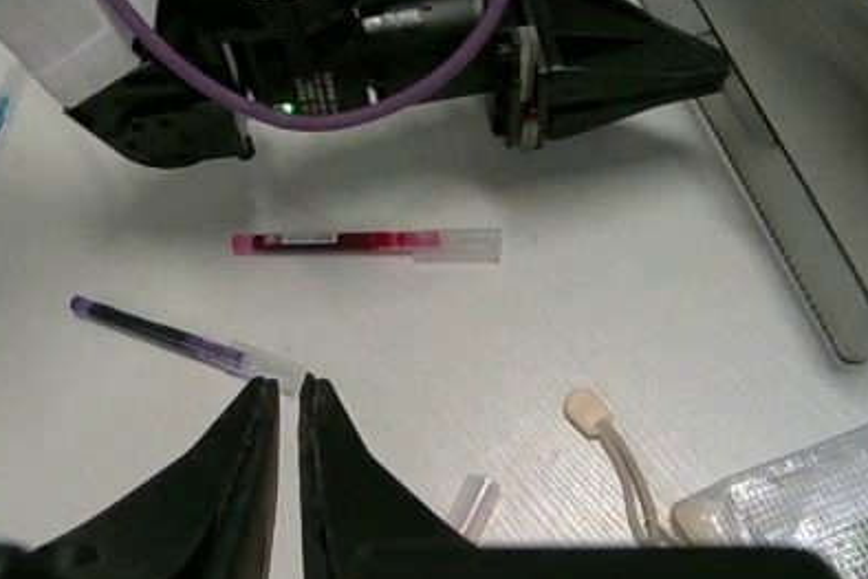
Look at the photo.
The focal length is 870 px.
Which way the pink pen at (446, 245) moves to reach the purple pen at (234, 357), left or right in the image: left.
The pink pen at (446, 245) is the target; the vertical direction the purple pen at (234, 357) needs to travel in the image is up.
